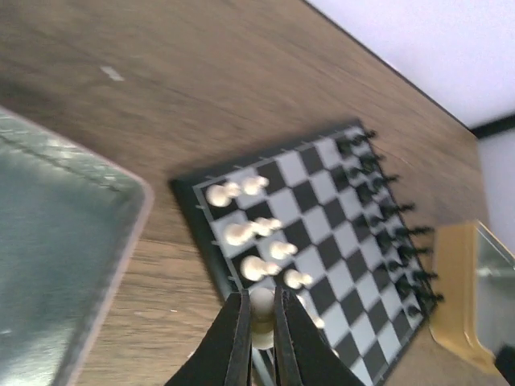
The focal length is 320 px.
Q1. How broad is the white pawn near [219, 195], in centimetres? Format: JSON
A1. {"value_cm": 1.8}

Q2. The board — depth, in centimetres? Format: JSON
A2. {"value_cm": 34.0}

